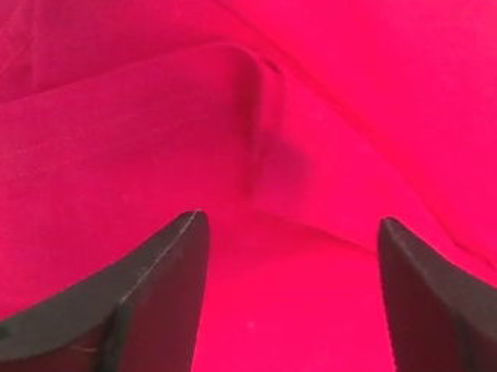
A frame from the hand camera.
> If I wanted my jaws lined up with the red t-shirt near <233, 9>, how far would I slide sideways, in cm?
1.9cm to the left.
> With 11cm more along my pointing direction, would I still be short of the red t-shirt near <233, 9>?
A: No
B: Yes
A
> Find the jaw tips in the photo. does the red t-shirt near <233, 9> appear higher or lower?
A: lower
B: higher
B
